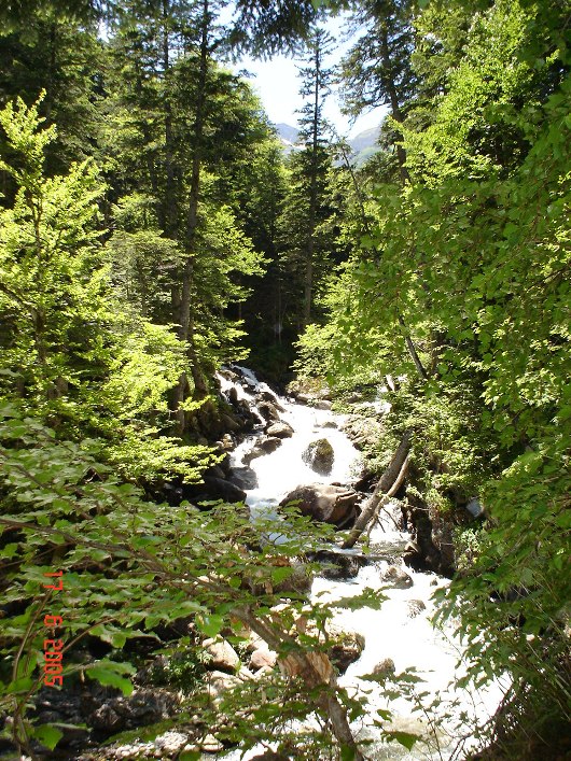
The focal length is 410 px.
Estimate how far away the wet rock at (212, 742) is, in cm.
537.5
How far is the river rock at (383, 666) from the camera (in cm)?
660.5
